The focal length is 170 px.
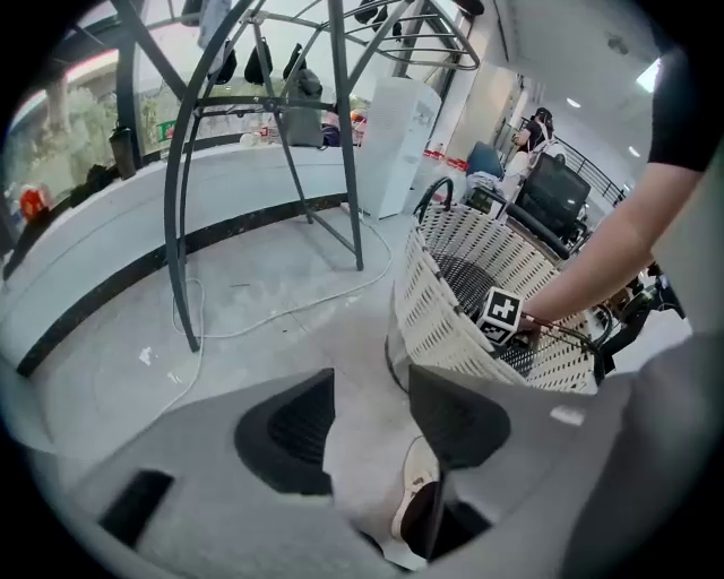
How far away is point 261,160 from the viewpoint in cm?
55.9

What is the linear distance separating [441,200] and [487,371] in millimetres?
1270

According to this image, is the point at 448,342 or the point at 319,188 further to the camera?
the point at 319,188

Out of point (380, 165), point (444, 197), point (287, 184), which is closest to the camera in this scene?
point (287, 184)

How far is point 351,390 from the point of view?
0.400 meters

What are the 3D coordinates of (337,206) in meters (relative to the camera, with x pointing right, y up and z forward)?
(-0.192, 0.532, 1.081)

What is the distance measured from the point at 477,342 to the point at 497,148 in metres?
2.634

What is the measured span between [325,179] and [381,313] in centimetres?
80.9

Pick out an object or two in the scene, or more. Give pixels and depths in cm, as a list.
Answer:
- floor [272, 294]: 53.1 cm

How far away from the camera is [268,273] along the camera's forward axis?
23.11 inches

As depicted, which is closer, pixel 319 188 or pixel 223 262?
pixel 223 262

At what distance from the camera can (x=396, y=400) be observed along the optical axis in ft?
1.327

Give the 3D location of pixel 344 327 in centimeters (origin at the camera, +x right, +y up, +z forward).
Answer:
(-6.7, -13.0, 51.8)

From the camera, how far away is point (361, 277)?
26.88 inches

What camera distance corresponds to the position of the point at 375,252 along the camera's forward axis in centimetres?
82.2

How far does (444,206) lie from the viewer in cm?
29.8

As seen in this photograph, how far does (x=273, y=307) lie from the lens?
502 mm

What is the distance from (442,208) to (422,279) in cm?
20.9
